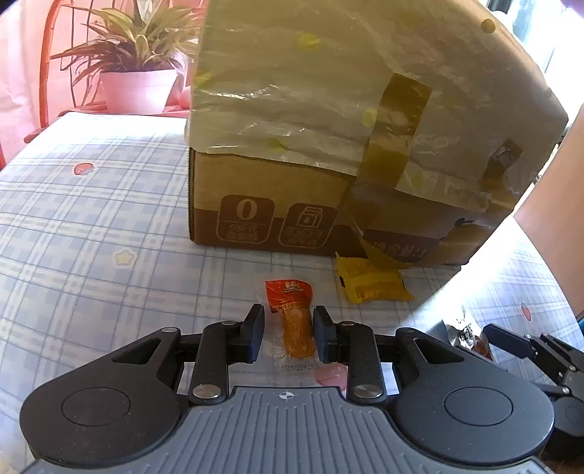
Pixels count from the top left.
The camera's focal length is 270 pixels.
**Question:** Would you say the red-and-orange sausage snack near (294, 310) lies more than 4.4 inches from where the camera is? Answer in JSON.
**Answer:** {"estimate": true}

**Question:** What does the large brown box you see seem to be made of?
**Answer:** Cardboard

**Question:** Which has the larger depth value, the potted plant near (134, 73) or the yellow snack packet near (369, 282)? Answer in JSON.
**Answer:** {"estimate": "potted plant"}

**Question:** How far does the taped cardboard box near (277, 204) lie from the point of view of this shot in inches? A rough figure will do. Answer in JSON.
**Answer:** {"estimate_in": 7}

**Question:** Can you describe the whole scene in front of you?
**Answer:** A table with a pale striped cover holds a large brown box with tape on it, and a few small colourful packets lie nearby. Your black gripper fingers reach in from the bottom, around a small red and orange packet. A plant in a pink pot stands in the background.

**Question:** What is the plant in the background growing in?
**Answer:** A pink pot

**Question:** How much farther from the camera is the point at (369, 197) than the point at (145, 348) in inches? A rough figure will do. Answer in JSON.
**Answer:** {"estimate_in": 4}

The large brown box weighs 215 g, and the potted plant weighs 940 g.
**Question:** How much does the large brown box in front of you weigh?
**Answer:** 215 g

